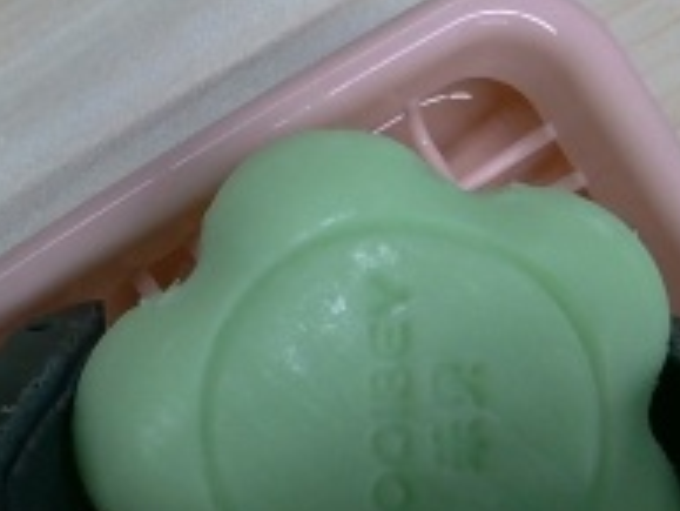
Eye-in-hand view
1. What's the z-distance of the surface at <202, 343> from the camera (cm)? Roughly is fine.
7 cm
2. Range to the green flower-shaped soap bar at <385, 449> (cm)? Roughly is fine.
7 cm
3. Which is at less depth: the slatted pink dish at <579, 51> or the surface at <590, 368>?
the surface at <590, 368>
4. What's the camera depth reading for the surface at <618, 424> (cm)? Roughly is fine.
8 cm
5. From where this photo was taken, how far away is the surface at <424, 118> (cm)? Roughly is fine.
13 cm
